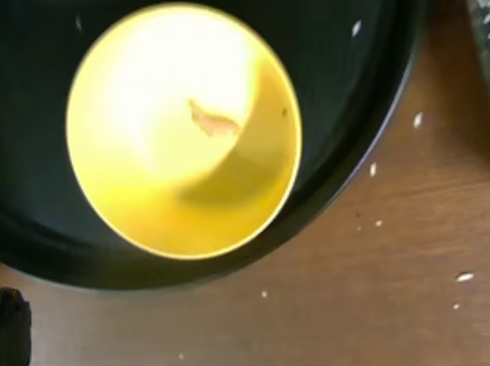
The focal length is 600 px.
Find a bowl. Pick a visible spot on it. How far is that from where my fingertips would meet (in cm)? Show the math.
Where the fingertips would meet: at (260, 323), depth ≈ 9.5 cm
Bowl: at (183, 111), depth ≈ 32.7 cm
Forward = object depth − fingertip depth = 32.7 − 9.5 = 23.2 cm
Right of the fingertips ≈ -4.3 cm
Down from the fingertips ≈ -3.1 cm
Total distance = √(forward² + right² + down²) = √(23.2² + (-4.3)² + (-3.1)²) = 23.8 cm
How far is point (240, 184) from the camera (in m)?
0.321
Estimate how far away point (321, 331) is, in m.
0.327
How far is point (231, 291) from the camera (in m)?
0.339
